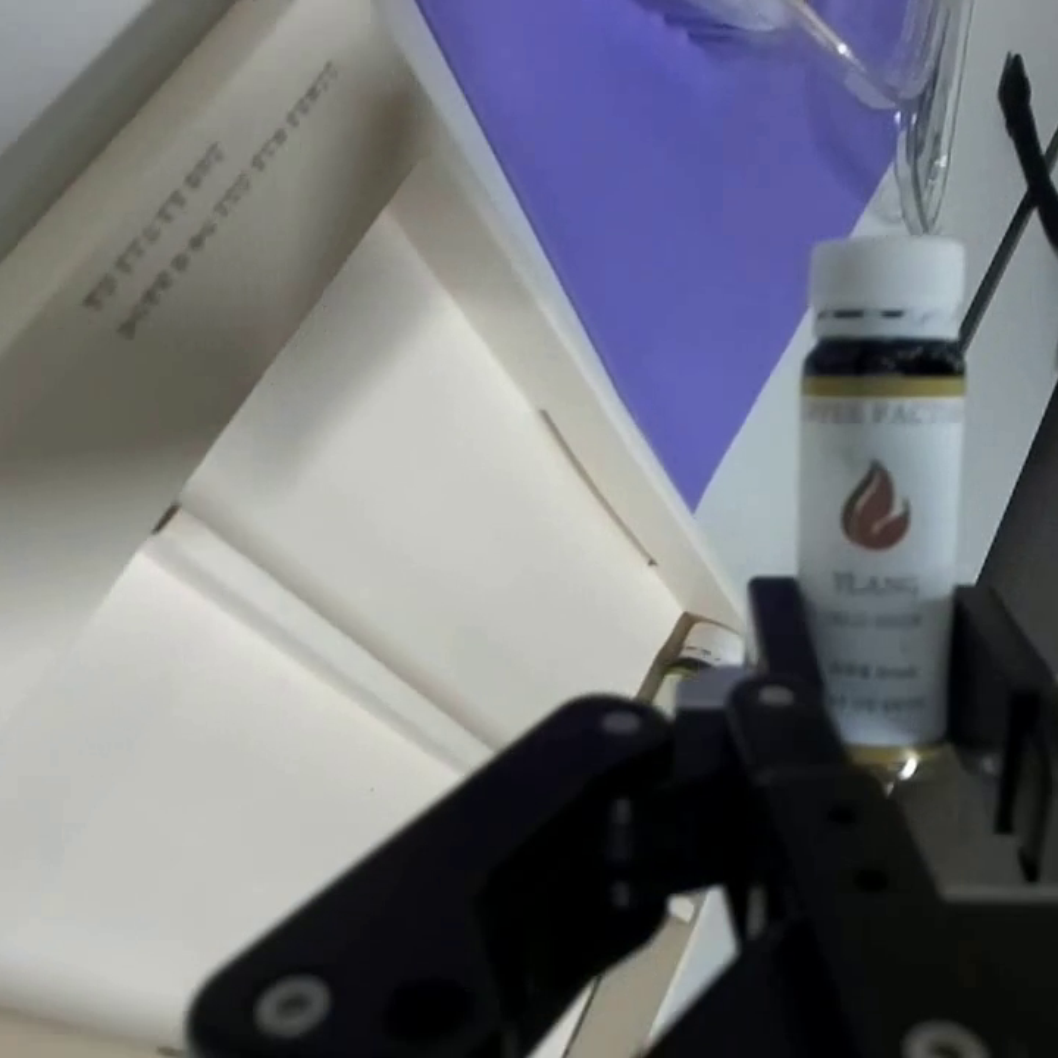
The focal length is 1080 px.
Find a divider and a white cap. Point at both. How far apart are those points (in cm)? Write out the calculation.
Divider: at (324, 642), depth ≈ 24.0 cm
White cap: at (888, 288), depth ≈ 15.1 cm
Gap in the image plane ≈ 12.3 cm
Depth gap = 24.0 - 15.1 = 8.9 cm
Distance = sqrt(gap in the image plane^2 + depth gap^2) = sqrt(12.3^2 + 8.9^2) = 15.2 cm
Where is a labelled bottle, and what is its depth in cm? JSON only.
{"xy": [883, 469], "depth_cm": 15.4}
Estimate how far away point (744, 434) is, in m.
0.392
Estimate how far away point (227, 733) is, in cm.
22.2
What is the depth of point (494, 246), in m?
0.237
